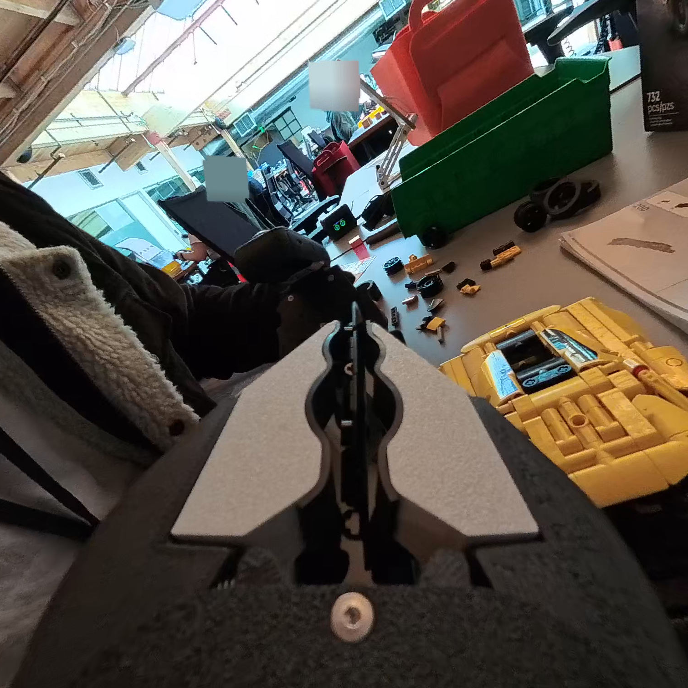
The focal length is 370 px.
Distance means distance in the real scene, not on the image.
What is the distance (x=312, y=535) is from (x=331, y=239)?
0.964 m

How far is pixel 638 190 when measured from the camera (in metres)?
0.374

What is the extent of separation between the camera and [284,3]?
525.8cm

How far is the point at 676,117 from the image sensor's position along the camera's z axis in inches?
16.00

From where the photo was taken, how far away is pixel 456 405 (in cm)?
9.0

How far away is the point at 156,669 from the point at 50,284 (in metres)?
0.273

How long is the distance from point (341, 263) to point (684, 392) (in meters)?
0.659

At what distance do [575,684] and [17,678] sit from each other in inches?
2.77

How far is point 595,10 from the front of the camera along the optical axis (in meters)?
0.697

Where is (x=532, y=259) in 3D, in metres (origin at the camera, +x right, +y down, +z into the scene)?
(0.202, -0.087, 0.387)

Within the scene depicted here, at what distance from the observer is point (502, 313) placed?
0.344m

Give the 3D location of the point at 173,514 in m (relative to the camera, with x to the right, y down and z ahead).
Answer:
(-0.031, 0.031, 0.067)

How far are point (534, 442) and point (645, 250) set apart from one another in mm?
249

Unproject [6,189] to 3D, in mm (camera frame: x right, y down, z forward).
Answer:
(-276, -125, 323)

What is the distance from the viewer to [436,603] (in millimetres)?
48

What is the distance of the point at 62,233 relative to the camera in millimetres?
350

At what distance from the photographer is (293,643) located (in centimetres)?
4.5

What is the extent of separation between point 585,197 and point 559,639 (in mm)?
468
